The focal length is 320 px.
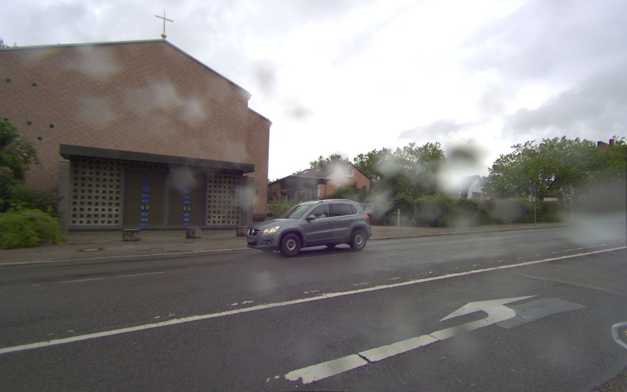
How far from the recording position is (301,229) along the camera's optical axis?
32.0ft

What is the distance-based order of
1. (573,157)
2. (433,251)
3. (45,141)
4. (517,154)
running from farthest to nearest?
(517,154) → (573,157) → (45,141) → (433,251)

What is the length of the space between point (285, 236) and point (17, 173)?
1508 cm

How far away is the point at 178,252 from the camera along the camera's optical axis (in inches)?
394

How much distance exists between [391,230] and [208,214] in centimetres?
1101

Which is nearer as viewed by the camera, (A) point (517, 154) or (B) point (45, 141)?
(B) point (45, 141)

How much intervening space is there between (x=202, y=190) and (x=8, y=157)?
8.73m

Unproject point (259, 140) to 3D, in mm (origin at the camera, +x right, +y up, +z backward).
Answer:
(-4945, 4885, -28293)

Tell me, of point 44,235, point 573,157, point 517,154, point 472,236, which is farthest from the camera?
point 517,154

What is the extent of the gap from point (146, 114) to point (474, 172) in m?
68.2

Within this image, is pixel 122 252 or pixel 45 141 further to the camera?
pixel 45 141

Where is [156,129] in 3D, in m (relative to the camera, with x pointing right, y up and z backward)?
(-10.68, 4.43, -21.50)

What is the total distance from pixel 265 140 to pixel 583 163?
163 feet

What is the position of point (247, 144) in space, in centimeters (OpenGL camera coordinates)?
(-589, 441, -2763)

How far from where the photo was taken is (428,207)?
71.6 ft

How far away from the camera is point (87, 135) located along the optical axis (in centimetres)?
1946

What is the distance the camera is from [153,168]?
18.2 metres

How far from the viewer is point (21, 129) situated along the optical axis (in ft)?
58.5

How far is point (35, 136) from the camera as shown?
1819 centimetres

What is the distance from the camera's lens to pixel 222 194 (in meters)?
20.3

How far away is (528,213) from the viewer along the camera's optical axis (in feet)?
91.4

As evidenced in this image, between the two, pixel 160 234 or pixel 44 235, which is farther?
pixel 160 234

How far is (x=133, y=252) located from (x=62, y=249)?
2.15 meters
